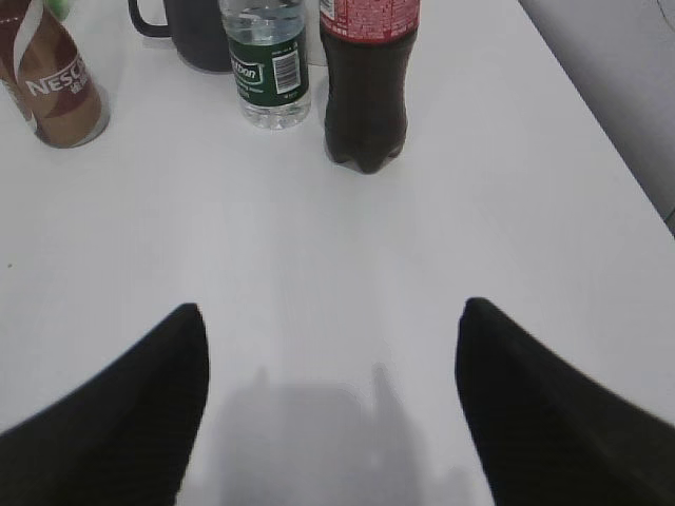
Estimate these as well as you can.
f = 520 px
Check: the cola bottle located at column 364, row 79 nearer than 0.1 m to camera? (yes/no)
No

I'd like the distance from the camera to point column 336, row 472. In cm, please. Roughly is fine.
I'd estimate 26 cm.

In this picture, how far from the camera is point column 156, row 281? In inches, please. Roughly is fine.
Estimated at 13 in.

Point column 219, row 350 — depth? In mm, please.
It's roughly 300 mm from the lens.

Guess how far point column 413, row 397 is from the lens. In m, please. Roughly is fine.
0.28 m.

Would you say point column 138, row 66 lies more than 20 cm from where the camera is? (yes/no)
Yes

